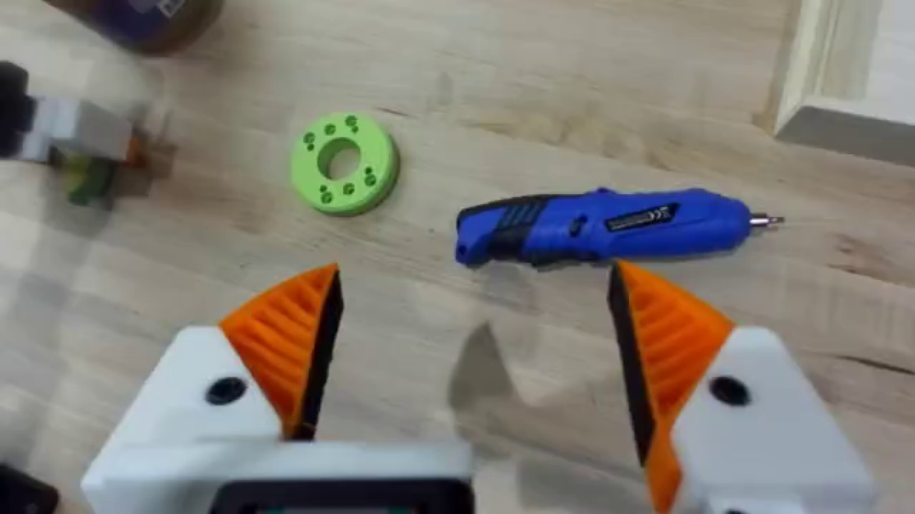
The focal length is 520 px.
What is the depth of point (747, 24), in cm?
42.1
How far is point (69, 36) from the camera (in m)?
0.54
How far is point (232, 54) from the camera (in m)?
0.50
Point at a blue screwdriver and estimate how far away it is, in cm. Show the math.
Position in the image: (602, 226)
Edges: (458, 234), (769, 215)
Apparent span = sqrt((769 - 458)**2 + (234 - 215)**2) = 312 px
Physical span ~ 21.8 cm
Depth = focal length * physical span / apparent span = 520 * 21.8 / 312 = 36.3 cm
